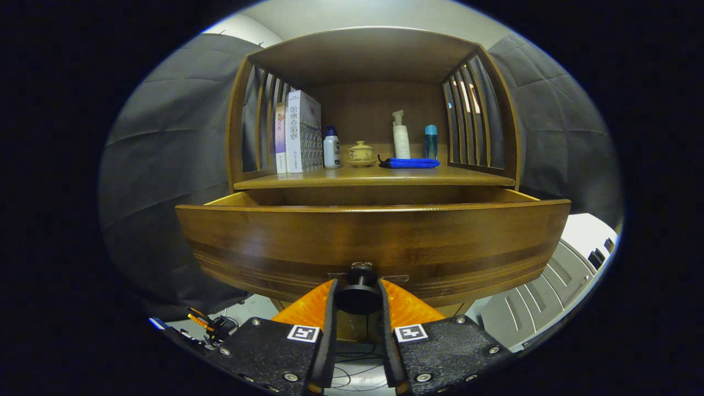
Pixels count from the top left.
<question>For this image, is the camera closer to the round dark knob located at (358, 297) or not, when compared with the tall white pump bottle located at (400, 136)?</question>
<answer>yes</answer>
<question>Looking at this photo, what's the depth of the dark cap located at (331, 131) in cm? No need to be exact.</question>
<answer>It's about 45 cm away.</answer>
<question>What is the true 3D distance from the round dark knob located at (358, 297) to the slim blue bottle located at (431, 141) in cm? No need to be exact.</question>
<answer>Estimated: 49 cm.</answer>
<question>What distance separates the slim blue bottle located at (431, 141) from the camera in cm? No need to be exact.</question>
<answer>It's roughly 45 cm from the lens.</answer>
<question>How much greater is the camera distance to the saucer located at (362, 164) than to the folded blue cloth located at (410, 163) in cm? No need to be exact.</question>
<answer>The saucer located at (362, 164) is farther by 6 cm.</answer>
<question>Compared to the spot at pixel (267, 231), how much farther from the lens is the spot at pixel (263, 156) in cm? No need to be exact.</question>
<answer>The gap is 24 cm.</answer>
